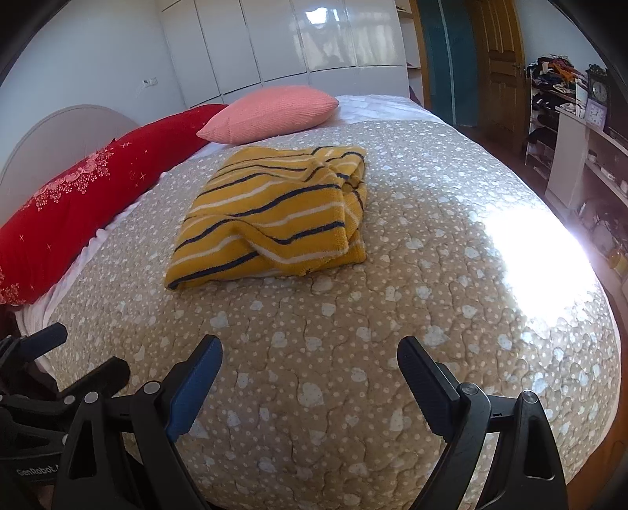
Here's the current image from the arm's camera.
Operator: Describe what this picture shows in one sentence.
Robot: A gripper's two black jaws are held over a bed with a beige patterned cover, a folded yellow striped cloth, and red and pink pillows, in a room with white cabinets and a cluttered shelf.
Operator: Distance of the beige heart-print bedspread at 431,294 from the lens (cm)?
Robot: 17.2 cm
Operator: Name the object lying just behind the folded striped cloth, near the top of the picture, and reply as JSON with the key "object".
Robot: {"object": "pink pillow"}
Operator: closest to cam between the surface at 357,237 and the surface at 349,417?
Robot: The surface at 349,417
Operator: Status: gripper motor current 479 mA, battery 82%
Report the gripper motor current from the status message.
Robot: 479 mA
